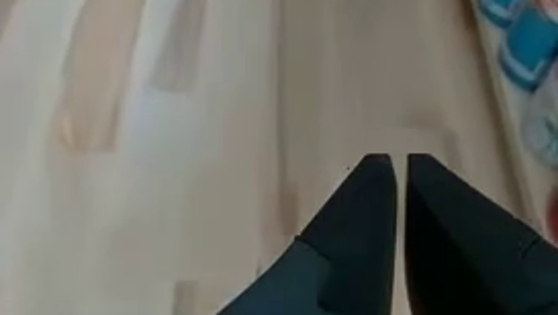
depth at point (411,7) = 51.0 cm
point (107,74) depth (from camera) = 45.0 cm
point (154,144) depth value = 42.4 cm
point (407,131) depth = 44.7 cm
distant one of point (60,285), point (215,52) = Point (215,52)
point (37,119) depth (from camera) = 42.8 cm
